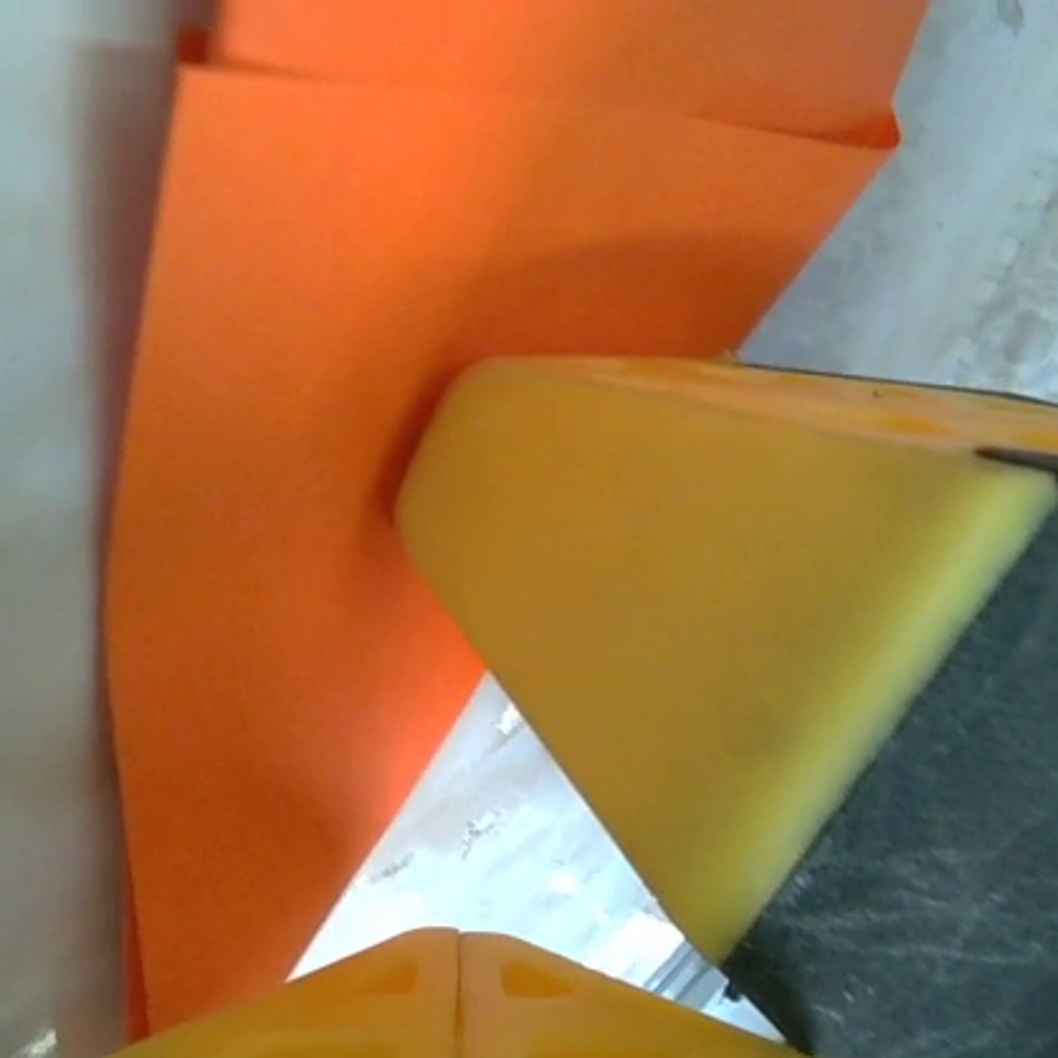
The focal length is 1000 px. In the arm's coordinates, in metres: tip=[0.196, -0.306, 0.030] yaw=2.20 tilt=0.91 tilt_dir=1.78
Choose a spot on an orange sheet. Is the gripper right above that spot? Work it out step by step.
Orange sheet: pixel (423, 188)
Spot straight below the gripper: (345, 882)
Offset right in the picture ≈ 0.015 m
Offset up in the picture ≈ 0.065 m
Picture right, in the arm's axes = (cos(yaw), sin(yaw)) = (cos(2.20), sin(2.20)) = (-0.589, 0.808)
Picture up, in the arm's axes = (-sin(yaw), cos(yaw)) = (-0.808, -0.589)
Move = offset right · picture right + offset up · picture up = 0.015 · (-0.589, 0.808) + 0.065 · (-0.808, -0.589) = (-0.061, -0.026) m
Target = tip + move = (0.196, -0.306) + (-0.061, -0.026) = (0.135, -0.332) m
Length of the move = √((-0.061)² + (-0.026)²) = 0.066 m
Lined up (within 0.02 m)? 0.066 ≥ 0.02, so no
